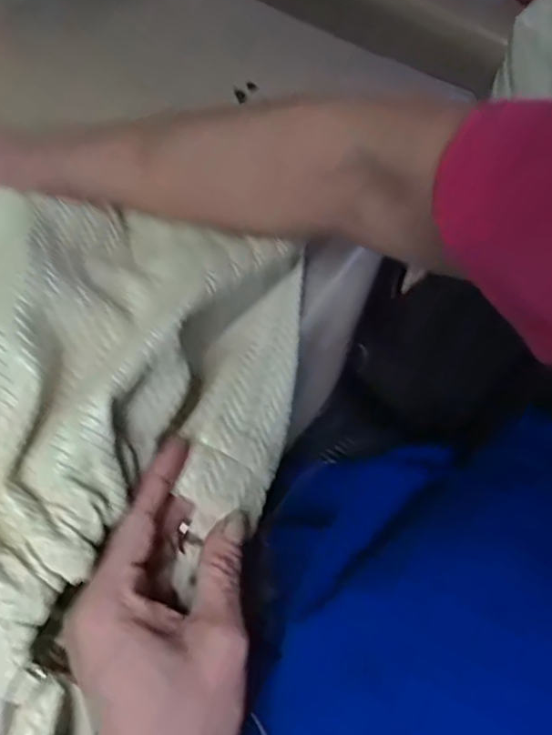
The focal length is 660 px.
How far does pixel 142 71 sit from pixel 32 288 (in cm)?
33.6

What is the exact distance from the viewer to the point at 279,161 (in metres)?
0.324

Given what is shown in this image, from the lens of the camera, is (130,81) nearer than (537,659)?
No

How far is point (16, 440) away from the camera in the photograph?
27.3 cm

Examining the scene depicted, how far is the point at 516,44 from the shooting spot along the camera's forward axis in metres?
0.562

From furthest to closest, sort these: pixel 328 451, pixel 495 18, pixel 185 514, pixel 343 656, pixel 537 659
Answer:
pixel 495 18, pixel 328 451, pixel 185 514, pixel 343 656, pixel 537 659

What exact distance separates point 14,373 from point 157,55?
386 millimetres

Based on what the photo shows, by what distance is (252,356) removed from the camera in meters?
0.385

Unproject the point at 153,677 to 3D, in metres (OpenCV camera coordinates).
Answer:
(-0.049, 0.119, 0.272)

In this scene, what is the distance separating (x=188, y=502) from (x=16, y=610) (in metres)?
0.094

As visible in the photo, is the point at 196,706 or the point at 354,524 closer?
the point at 196,706

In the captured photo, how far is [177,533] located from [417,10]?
2.028ft

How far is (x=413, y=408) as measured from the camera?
0.618 metres

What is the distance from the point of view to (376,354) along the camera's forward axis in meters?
0.602

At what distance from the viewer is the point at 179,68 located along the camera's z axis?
547 millimetres

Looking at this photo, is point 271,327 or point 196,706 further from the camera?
point 271,327

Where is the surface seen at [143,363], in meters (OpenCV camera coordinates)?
(-0.059, -0.002, 0.290)

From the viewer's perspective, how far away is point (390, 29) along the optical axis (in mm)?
719

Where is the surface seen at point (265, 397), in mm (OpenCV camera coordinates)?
(-7, 16, 377)

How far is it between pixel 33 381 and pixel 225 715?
0.153 metres

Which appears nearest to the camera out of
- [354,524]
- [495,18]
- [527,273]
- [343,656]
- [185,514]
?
[527,273]

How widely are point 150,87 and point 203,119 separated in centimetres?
23.9

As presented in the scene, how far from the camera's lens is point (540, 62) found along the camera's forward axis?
1.827 feet
